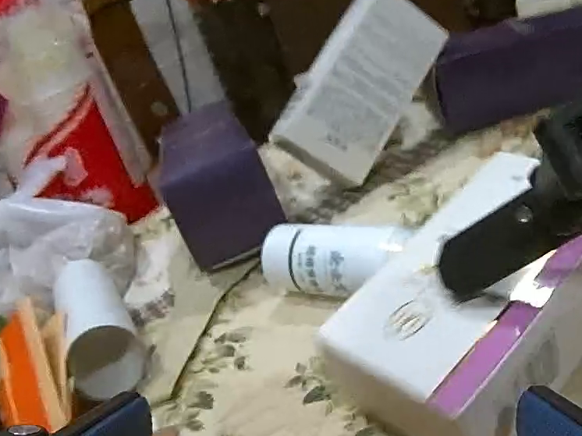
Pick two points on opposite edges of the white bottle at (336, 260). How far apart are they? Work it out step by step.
Actual size ~ 3.4 cm
Edges: (335, 296), (337, 225)
Size in the image = sqrt((337 - 335)**2 + (296 - 225)**2) = 71 px
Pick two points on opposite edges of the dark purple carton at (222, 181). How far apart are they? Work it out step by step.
Actual size ~ 5.5 cm
Edges: (169, 210), (260, 162)
Size in the image = sqrt((260 - 169)**2 + (210 - 162)**2) = 103 px
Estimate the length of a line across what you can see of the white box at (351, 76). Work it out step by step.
Actual size ~ 6.5 cm
Edges: (317, 56), (404, 108)
Size in the image = sqrt((404 - 317)**2 + (108 - 56)**2) = 101 px
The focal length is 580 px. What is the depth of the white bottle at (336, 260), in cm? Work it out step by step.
Distance from the camera = focal length * actual size / size in the image = 580 * 3.4 / 71 = 27.8 cm
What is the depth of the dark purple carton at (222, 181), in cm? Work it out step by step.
Distance from the camera = focal length * actual size / size in the image = 580 * 5.5 / 103 = 31.0 cm
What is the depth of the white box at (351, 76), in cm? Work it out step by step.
Distance from the camera = focal length * actual size / size in the image = 580 * 6.5 / 101 = 37.3 cm
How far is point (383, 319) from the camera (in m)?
0.186
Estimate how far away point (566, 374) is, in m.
0.188
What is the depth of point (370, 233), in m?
0.274
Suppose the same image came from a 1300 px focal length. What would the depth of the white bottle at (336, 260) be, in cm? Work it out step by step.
Distance from the camera = focal length * actual size / size in the image = 1300 * 3.4 / 71 = 62.3 cm
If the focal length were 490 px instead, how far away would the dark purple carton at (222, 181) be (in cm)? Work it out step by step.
Distance from the camera = focal length * actual size / size in the image = 490 * 5.5 / 103 = 26.2 cm
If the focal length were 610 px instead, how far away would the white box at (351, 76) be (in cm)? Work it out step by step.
Distance from the camera = focal length * actual size / size in the image = 610 * 6.5 / 101 = 39.3 cm
